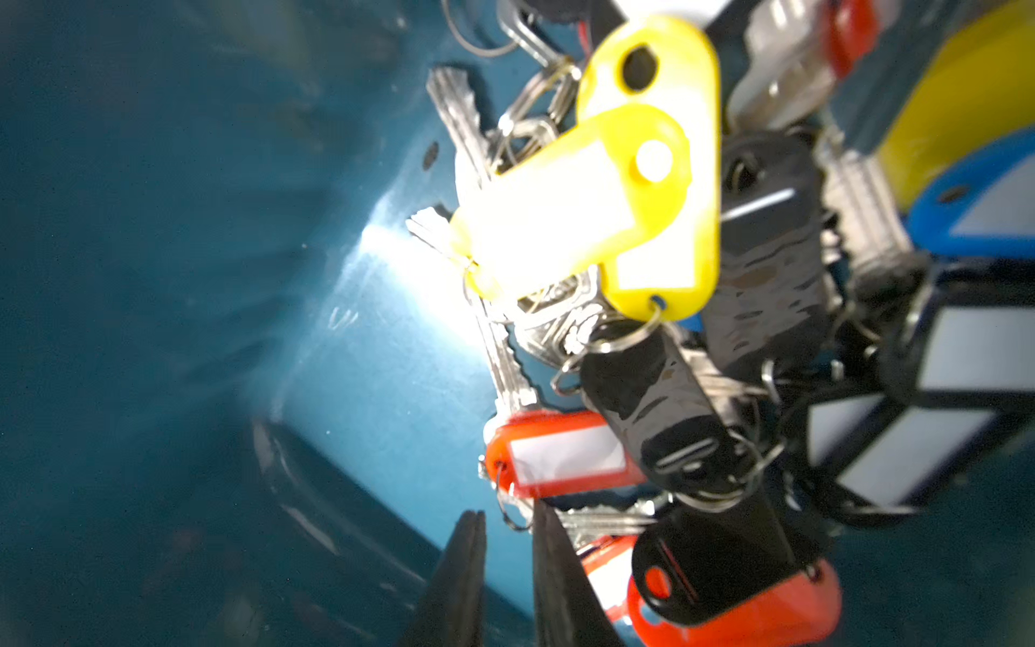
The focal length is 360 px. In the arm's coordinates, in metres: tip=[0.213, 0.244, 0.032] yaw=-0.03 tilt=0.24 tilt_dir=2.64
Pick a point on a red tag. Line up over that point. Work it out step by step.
Red tag: pixel (560, 453)
Spot straight below the gripper: (520, 496)
Error right in the image ≈ 0.011 m
Error up in the image ≈ 0.015 m
Image right, in the arm's axes = (cos(yaw), sin(yaw)) = (cos(-0.03), sin(-0.03)) = (1.000, -0.030)
Image up, in the arm's axes = (-sin(yaw), cos(yaw)) = (0.030, 1.000)
Move = error right · image right + error up · image up = 0.011 · (1.000, -0.030) + 0.015 · (0.030, 1.000) = (0.011, 0.015) m
New position = tip + move = (0.213, 0.244) + (0.011, 0.015) = (0.224, 0.259) m
Length of the move = √(0.011² + 0.015²) = 0.019 m
Lined up already (within 0.02 m)? 0.019 < 0.02, so yes
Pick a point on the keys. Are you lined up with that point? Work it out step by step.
Keys: pixel (555, 330)
Spot straight below the gripper: (520, 496)
Error right in the image ≈ 0.008 m
Error up in the image ≈ 0.048 m
Image right, in the arm's axes = (cos(yaw), sin(yaw)) = (cos(-0.03), sin(-0.03)) = (1.000, -0.030)
Image up, in the arm's axes = (-sin(yaw), cos(yaw)) = (0.030, 1.000)
Move = error right · image right + error up · image up = 0.008 · (1.000, -0.030) + 0.048 · (0.030, 1.000) = (0.009, 0.048) m
New position = tip + move = (0.213, 0.244) + (0.009, 0.048) = (0.222, 0.292) m
Length of the move = √(0.009² + 0.048²) = 0.049 m
Lined up (within 0.02 m)? 0.049 ≥ 0.02, so no
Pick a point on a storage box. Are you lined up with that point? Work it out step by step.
Storage box: pixel (167, 225)
Spot straight below the gripper: (520, 496)
Error right in the image ≈ -0.047 m
Error up in the image ≈ 0.075 m
Image right, in the arm's axes = (cos(yaw), sin(yaw)) = (cos(-0.03), sin(-0.03)) = (1.000, -0.030)
Image up, in the arm's axes = (-sin(yaw), cos(yaw)) = (0.030, 1.000)
Move = error right · image right + error up · image up = -0.047 · (1.000, -0.030) + 0.075 · (0.030, 1.000) = (-0.045, 0.076) m
New position = tip + move = (0.213, 0.244) + (-0.045, 0.076) = (0.168, 0.320) m
Length of the move = √((-0.045)² + 0.076²) = 0.088 m
Lined up (within 0.02 m)? 0.088 ≥ 0.02, so no
